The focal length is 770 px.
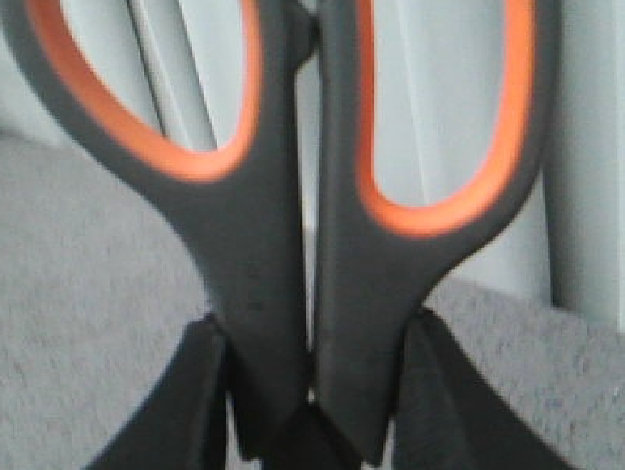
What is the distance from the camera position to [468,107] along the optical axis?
1.344 ft

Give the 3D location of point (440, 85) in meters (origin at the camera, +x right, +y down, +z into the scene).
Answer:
(0.069, -0.081, 0.410)

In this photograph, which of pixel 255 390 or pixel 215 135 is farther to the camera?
pixel 215 135

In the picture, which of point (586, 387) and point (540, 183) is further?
point (540, 183)

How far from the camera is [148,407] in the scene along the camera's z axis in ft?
0.293

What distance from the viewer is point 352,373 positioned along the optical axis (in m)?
0.110

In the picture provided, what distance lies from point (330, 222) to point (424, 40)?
314 millimetres

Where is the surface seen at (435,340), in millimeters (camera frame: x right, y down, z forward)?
(16, 14, 104)

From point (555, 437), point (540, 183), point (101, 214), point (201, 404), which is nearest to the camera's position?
point (201, 404)

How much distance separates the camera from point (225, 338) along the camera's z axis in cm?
10.6

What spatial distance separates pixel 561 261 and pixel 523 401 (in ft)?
0.353

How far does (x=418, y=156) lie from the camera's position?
0.464 m

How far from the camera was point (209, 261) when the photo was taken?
4.20 inches

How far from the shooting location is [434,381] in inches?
3.65

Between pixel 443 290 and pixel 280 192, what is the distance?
1.254ft

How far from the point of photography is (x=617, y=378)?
1.284ft

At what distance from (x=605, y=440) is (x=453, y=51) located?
20.1 centimetres

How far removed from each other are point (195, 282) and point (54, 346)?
0.096m

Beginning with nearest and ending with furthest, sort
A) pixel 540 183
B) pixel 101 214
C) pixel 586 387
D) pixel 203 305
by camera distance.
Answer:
pixel 586 387 < pixel 540 183 < pixel 203 305 < pixel 101 214

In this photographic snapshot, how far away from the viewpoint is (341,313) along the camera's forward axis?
0.352 ft

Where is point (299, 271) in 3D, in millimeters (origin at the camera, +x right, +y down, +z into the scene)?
(-2, 5, 109)

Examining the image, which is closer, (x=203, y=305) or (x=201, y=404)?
(x=201, y=404)

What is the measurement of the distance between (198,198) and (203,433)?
3.2 cm
